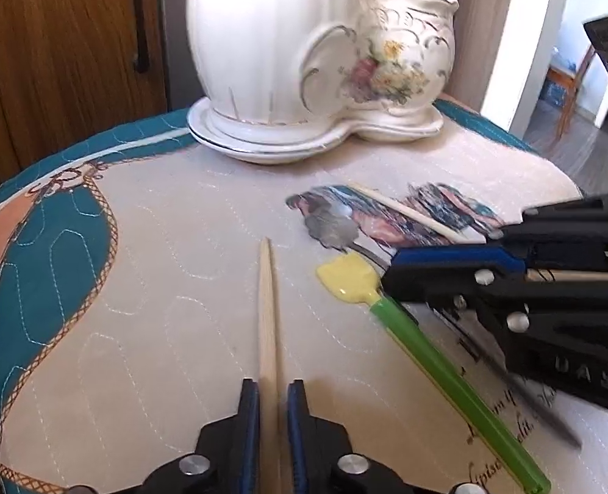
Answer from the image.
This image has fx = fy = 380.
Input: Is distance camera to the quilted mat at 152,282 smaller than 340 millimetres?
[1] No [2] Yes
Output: [2] Yes
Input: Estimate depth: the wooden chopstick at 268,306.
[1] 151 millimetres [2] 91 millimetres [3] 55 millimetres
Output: [1] 151 millimetres
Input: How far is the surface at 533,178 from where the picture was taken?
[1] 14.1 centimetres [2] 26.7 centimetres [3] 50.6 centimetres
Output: [2] 26.7 centimetres
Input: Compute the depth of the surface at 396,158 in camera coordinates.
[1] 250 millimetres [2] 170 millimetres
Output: [1] 250 millimetres
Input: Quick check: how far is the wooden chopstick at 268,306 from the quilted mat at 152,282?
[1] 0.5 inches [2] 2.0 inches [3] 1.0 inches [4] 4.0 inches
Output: [2] 2.0 inches
